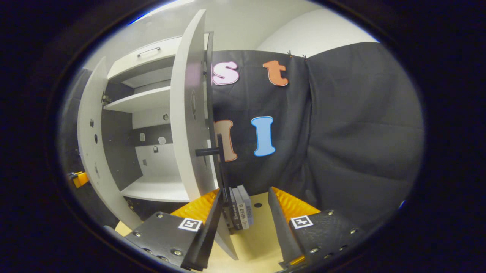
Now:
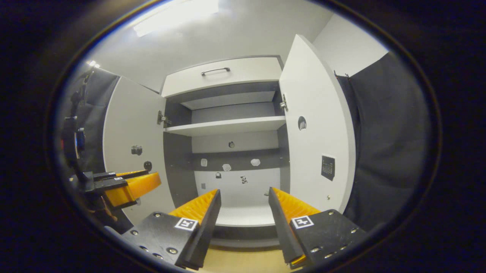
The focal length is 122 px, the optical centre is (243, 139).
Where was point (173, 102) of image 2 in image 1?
[115, 82]
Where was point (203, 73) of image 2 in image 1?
[139, 54]
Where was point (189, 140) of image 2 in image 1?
[129, 117]
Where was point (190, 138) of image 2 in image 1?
[130, 114]
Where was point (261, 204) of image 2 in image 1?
hidden
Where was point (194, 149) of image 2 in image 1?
[134, 125]
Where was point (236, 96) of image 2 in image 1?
[166, 71]
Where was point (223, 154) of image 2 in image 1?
[158, 127]
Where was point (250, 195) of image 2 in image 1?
hidden
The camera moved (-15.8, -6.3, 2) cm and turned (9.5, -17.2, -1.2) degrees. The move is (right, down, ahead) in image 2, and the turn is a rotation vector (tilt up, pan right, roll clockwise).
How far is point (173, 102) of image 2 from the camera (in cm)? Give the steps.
In image 1: (115, 82)
Lens distortion: too large to triangulate
Depth ~ 41.5 cm
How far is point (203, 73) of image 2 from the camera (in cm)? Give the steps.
In image 1: (139, 54)
Lens distortion: too large to triangulate
Depth ~ 33.6 cm
